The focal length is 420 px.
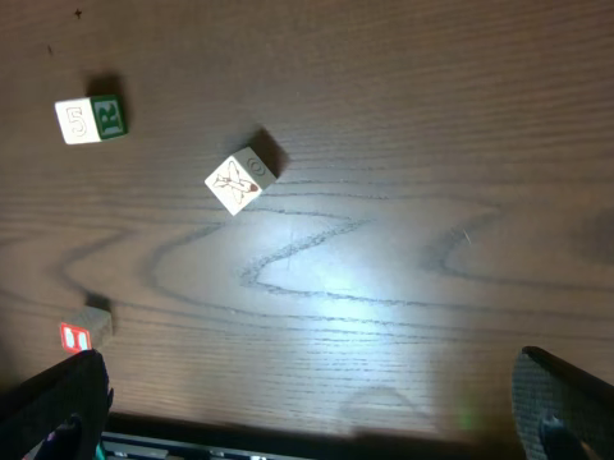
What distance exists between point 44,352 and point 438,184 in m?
0.421

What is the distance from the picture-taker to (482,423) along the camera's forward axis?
1.047 ft

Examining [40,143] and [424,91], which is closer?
[424,91]

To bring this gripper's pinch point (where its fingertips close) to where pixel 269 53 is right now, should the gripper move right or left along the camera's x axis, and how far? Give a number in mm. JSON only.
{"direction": "left", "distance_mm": 23}

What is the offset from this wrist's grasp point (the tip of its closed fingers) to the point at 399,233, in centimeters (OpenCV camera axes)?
(6.4, -3.2, 18.7)

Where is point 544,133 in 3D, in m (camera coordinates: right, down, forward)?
(0.137, -0.056, 0.238)

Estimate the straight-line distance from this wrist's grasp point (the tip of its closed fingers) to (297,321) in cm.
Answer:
23.8

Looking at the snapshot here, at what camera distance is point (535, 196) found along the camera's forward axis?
252mm

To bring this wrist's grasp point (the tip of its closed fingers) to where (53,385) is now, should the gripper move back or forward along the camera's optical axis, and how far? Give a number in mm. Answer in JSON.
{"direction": "back", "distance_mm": 18}

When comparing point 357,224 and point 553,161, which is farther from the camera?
point 357,224

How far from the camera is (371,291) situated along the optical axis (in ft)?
0.997

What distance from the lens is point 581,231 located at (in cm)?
25.2

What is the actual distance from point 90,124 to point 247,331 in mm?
197

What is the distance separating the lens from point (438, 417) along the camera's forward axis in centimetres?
32.8

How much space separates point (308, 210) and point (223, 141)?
78mm

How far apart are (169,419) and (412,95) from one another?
37.5cm

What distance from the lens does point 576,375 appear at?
77 millimetres

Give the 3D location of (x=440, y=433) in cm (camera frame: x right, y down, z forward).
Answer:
(10.7, 16.4, 33.3)

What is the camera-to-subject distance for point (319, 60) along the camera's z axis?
0.256 meters

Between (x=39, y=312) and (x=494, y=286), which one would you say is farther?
(x=39, y=312)

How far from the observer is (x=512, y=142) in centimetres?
24.5

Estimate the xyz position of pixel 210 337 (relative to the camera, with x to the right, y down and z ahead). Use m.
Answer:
(-0.084, 0.094, 0.360)

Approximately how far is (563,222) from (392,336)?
0.456 feet

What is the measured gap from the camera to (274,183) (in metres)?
0.293

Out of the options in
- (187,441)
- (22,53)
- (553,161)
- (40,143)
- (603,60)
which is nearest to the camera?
(603,60)

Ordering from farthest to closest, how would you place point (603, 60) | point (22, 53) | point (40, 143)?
point (40, 143) → point (22, 53) → point (603, 60)

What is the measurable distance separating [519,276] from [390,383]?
0.426 ft
